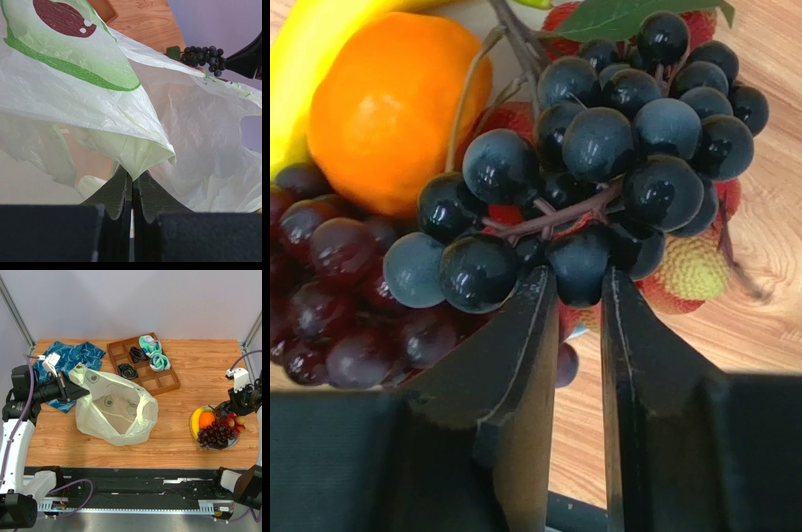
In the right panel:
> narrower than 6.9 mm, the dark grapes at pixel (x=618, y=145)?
Nope.
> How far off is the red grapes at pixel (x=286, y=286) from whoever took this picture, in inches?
Around 8.3 in.
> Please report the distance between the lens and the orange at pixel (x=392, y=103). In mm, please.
Around 210 mm.
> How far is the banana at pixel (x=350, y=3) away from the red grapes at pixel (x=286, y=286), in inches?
Around 4.4 in.
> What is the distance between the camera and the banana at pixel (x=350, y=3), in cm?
Around 23.6 cm.
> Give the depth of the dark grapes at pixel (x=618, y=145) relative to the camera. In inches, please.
Around 5.7 in.
